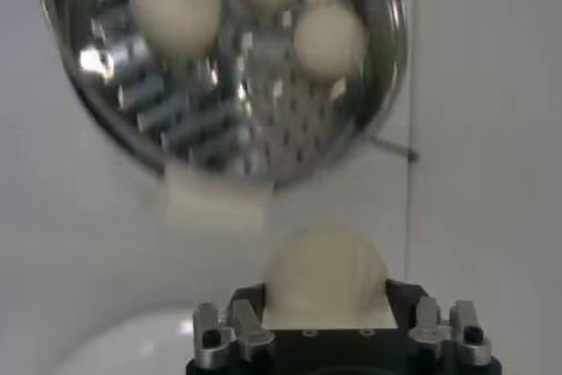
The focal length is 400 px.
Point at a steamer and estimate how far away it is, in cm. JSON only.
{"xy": [223, 82], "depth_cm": 37.7}
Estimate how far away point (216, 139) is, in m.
0.367
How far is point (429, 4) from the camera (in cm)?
63.8
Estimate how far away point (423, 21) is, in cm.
64.1
